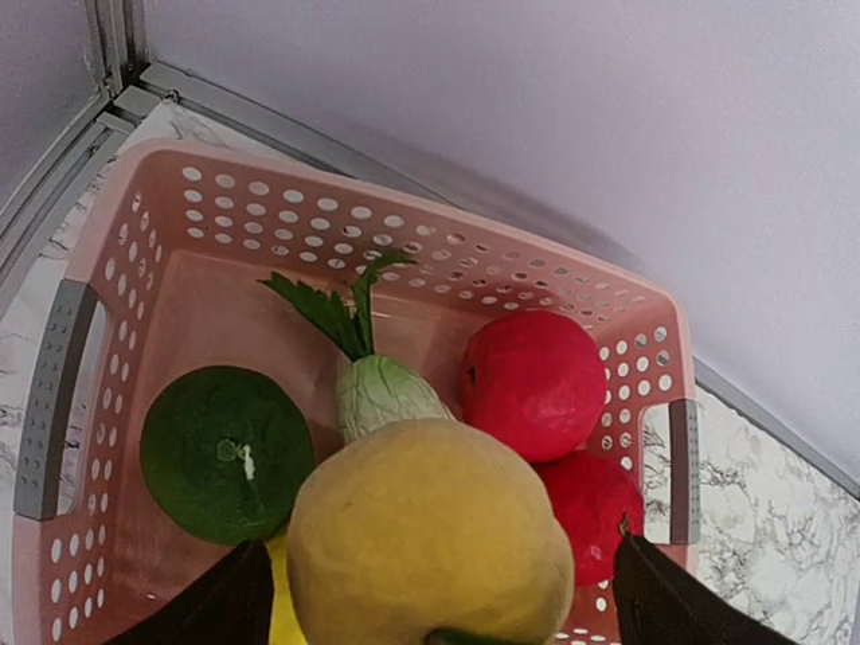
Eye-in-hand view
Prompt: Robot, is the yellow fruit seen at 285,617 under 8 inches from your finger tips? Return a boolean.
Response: true

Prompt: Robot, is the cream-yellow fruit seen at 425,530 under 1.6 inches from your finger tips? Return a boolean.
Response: true

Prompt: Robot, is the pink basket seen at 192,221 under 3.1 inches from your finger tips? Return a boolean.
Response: false

